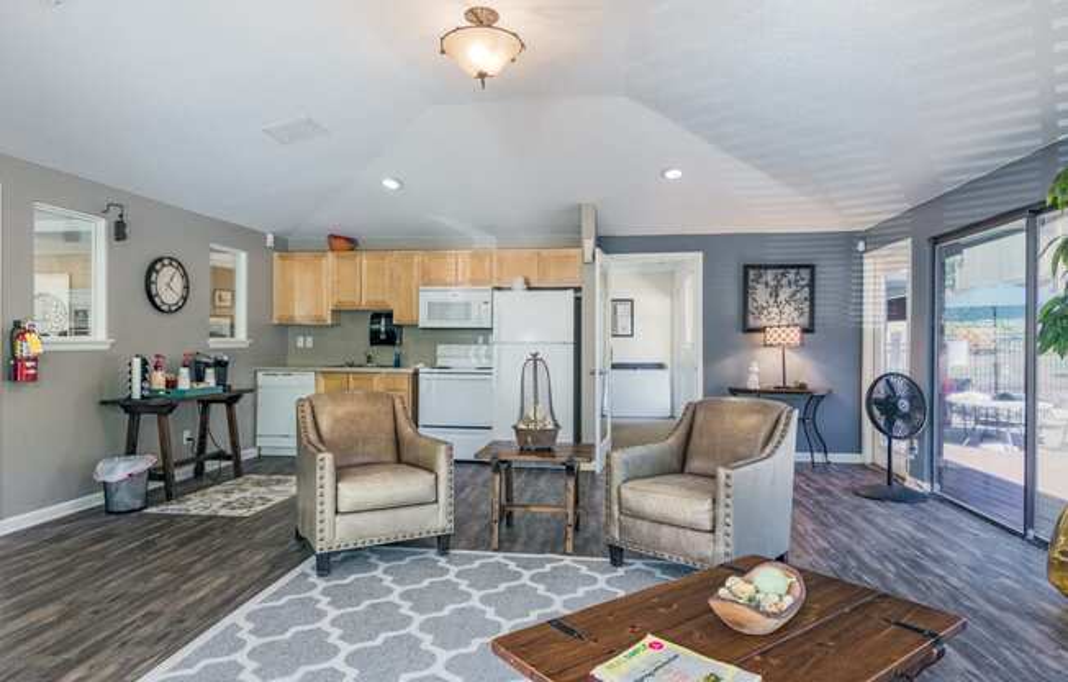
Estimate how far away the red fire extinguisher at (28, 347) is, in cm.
379.1
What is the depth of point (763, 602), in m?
1.709
